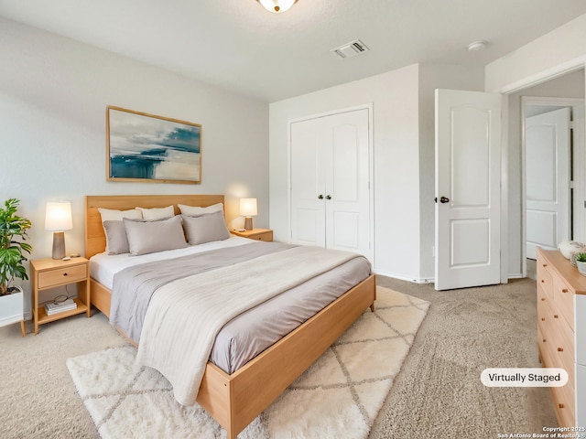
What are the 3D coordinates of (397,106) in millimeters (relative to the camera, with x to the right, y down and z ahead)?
(1301, -1403, 3465)

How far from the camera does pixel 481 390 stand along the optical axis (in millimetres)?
1579

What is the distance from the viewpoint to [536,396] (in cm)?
152

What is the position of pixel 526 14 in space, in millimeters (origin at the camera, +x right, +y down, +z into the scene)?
(1971, -1732, 2354)

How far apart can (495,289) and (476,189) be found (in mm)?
1144

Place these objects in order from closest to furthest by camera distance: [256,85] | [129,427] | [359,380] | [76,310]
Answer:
1. [129,427]
2. [359,380]
3. [76,310]
4. [256,85]

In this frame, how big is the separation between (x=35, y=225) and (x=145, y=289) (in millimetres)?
1591

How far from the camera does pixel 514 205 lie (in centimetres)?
345

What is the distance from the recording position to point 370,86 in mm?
3674

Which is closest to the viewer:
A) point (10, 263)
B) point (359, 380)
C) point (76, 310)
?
point (359, 380)

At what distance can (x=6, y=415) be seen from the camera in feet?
4.66

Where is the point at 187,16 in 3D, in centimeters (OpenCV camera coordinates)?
(-89, -170, 235)

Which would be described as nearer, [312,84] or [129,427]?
[129,427]

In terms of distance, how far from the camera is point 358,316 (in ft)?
7.45

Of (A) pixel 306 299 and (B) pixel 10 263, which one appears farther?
(B) pixel 10 263

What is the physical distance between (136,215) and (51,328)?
1.21 metres

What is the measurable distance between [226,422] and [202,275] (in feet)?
3.09

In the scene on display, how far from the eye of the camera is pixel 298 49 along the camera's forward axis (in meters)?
2.93

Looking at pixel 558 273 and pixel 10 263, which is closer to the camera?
pixel 558 273

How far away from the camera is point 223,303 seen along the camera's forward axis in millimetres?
1473

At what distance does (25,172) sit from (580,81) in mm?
6055

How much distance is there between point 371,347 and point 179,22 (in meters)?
3.08

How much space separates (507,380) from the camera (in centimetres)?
168
